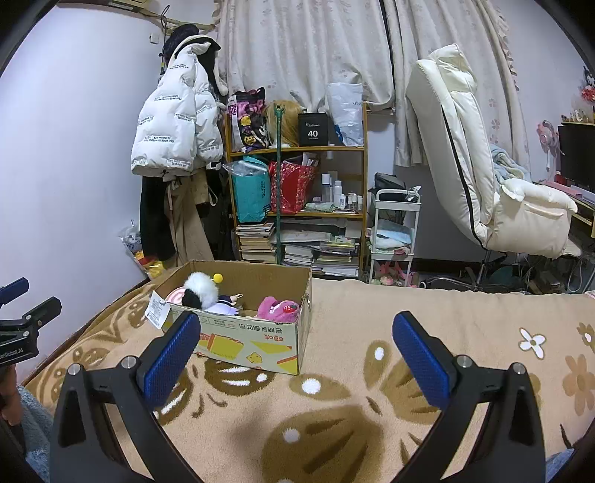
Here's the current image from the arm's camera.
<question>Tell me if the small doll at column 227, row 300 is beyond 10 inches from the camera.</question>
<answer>yes</answer>
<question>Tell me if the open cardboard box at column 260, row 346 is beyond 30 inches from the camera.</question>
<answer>no</answer>
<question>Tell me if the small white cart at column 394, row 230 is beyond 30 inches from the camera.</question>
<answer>yes</answer>
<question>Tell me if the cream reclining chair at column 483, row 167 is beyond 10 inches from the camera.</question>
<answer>yes</answer>
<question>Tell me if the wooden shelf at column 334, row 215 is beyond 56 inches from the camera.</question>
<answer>no</answer>
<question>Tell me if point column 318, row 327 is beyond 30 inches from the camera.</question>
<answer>no</answer>
